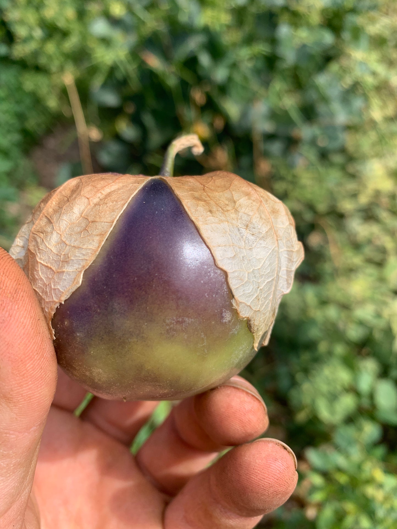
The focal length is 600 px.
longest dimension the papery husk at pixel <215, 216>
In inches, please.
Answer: 2.5in
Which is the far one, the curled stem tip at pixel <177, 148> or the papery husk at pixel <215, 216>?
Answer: the curled stem tip
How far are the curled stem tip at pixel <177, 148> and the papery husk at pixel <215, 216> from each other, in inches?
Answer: 1.2in
